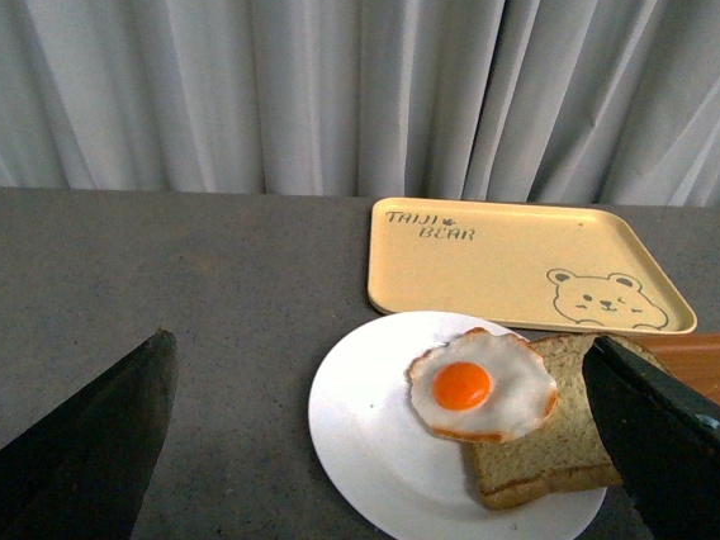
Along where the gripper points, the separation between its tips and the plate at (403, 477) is 14 cm.
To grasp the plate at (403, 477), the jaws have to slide right.
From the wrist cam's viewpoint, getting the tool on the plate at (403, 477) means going down.
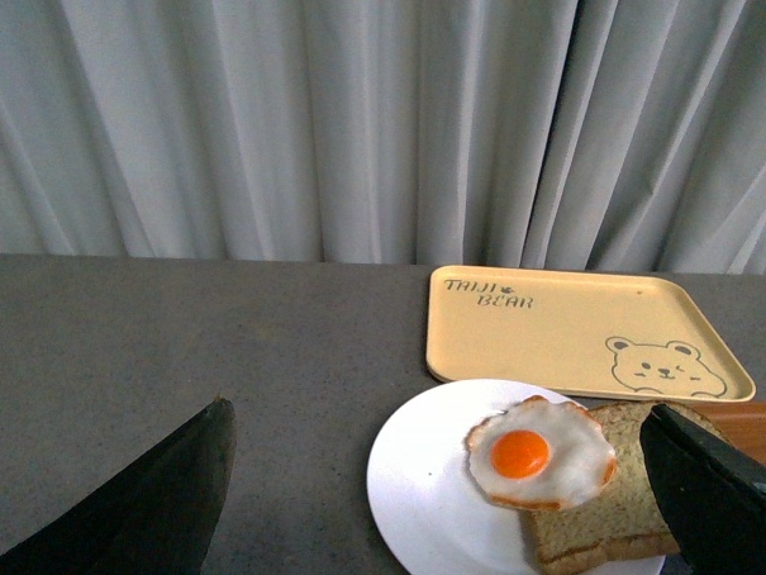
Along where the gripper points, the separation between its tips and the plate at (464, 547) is 13 cm.
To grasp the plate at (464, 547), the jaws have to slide right.
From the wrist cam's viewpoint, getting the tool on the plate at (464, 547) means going down.
